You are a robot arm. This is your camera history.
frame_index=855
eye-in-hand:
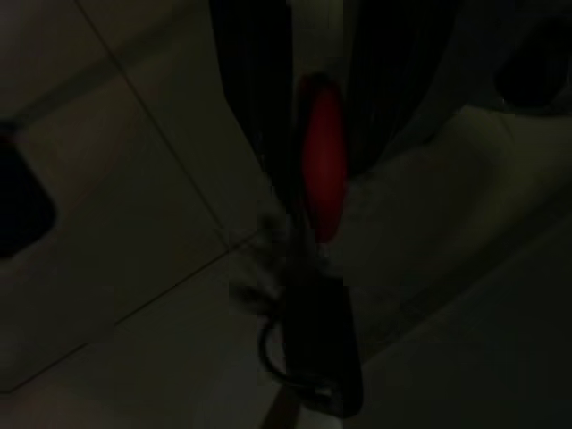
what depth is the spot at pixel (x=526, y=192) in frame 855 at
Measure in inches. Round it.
I'd say 36in.
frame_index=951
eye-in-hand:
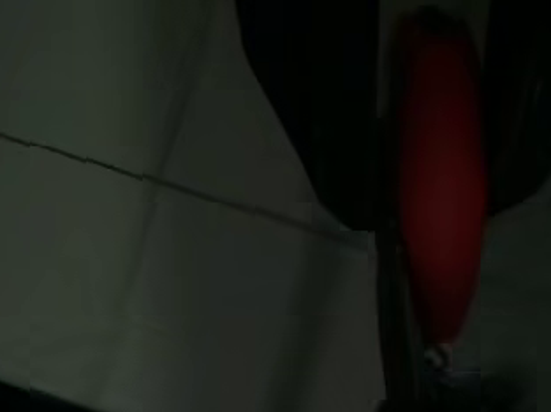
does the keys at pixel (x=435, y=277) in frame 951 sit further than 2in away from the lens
yes
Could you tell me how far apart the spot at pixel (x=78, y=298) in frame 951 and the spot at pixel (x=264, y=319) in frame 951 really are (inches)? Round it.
approx 7in
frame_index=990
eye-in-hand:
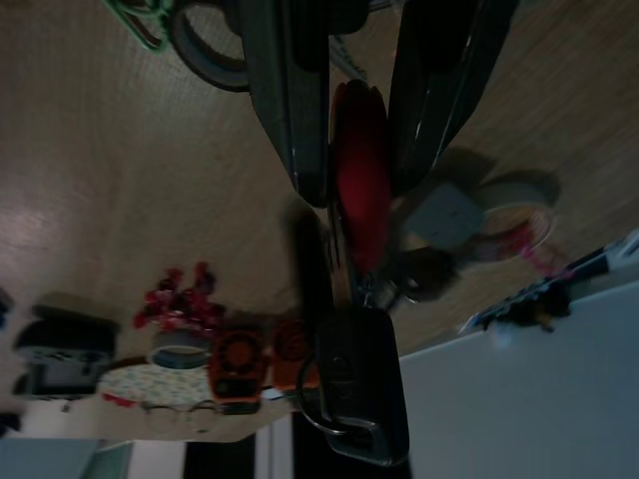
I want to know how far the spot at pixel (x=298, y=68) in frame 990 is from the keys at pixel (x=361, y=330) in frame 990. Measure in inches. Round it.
2in
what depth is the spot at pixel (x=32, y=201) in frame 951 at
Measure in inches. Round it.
The depth is 27in.
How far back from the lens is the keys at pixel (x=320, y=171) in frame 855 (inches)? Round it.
Looks like 3in.
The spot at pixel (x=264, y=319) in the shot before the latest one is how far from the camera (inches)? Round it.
Maybe 25in.
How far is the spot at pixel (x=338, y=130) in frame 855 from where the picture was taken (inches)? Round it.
Looks like 3in.
